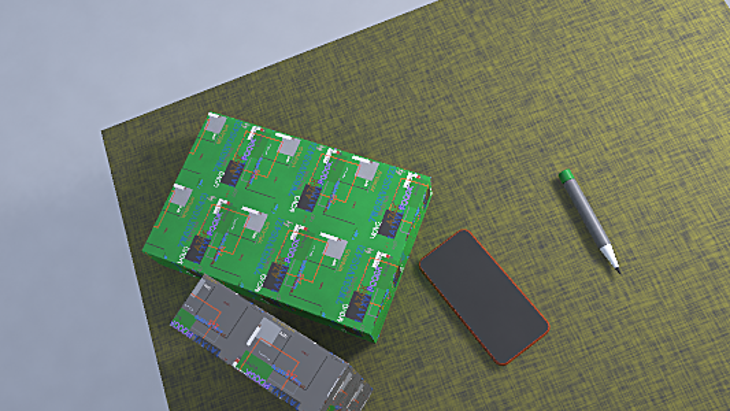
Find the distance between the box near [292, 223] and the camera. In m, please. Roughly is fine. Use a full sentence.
The z-distance from the camera to the box near [292, 223] is 0.78 m.

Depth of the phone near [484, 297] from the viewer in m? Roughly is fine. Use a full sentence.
The photo places the phone near [484, 297] at a depth of 0.77 m.

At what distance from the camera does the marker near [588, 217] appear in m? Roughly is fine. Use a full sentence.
The camera is separated from the marker near [588, 217] by 0.79 m.

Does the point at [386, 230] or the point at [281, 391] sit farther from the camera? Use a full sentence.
Of the point at [386, 230] and the point at [281, 391], the more distant from the viewpoint is the point at [386, 230].

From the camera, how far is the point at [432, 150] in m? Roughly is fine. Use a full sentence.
The range from the camera to the point at [432, 150] is 0.86 m.

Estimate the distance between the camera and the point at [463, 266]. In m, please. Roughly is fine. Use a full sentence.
The point at [463, 266] appears at a camera distance of 0.79 m.

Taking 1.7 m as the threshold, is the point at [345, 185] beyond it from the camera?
no

